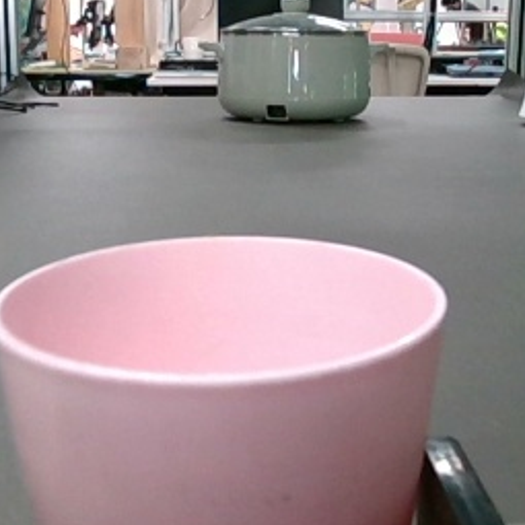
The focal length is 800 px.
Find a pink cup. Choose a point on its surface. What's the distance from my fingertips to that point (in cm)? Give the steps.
Where the fingertips would meet: at (203, 497), depth ≈ 16.4 cm
Pink cup: at (217, 398), depth ≈ 10.3 cm
Ahead = object depth − fingertip depth = 10.3 − 16.4 = -6.1 cm
Right of the fingertips ≈ 0.6 cm
Down from the fingertips ≈ -3.6 cm
Distance = √(ahead² + right² + down²) = √((-6.1)² + 0.6² + (-3.6)²) = 7.1 cm
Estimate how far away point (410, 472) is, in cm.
12.7
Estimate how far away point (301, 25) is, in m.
1.22
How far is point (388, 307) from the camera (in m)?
0.15
